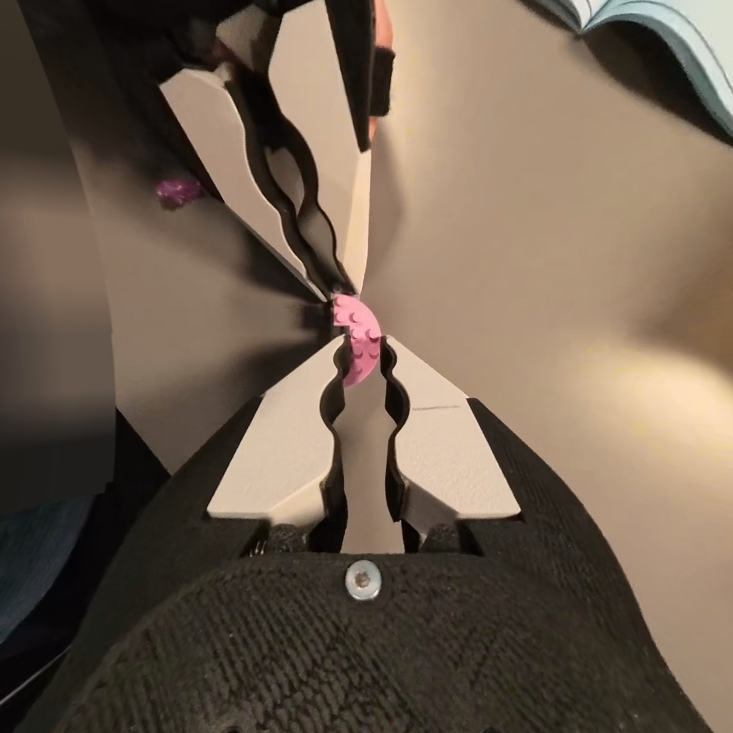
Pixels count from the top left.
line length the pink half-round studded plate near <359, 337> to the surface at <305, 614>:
4.6 inches
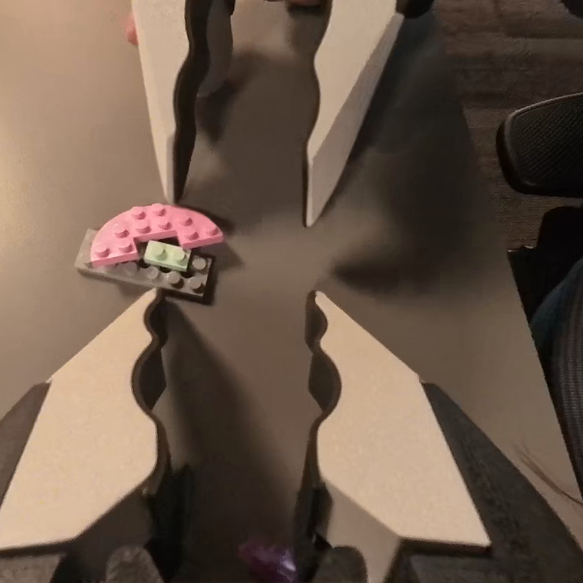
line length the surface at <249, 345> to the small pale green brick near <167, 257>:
1.8 inches
